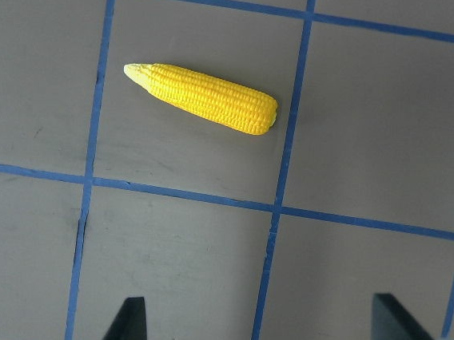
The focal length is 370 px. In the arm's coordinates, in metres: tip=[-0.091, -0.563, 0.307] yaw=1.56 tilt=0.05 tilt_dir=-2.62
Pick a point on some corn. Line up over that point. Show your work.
Corn: at (209, 100)
Where the gripper would land: (242, 200)
Error right in the image ~ -0.036 m
Error up in the image ~ 0.120 m
Image right, in the arm's axes = (cos(yaw), sin(yaw)) = (cos(1.56), sin(1.56)) = (0.011, 1.000)
Image up, in the arm's axes = (-sin(yaw), cos(yaw)) = (-1.000, 0.011)
Move = error right * image right + error up * image up = -0.036 * (0.011, 1.000) + 0.120 * (-1.000, 0.011) = (-0.120, -0.035) m
New position = tip + move = (-0.091, -0.563) + (-0.120, -0.035) = (-0.211, -0.598) m
Distance to move = sqrt((-0.120)**2 + (-0.035)**2) = 0.125 m
Lined up to begin with (within 0.02 m)? 0.125 >= 0.02, so no
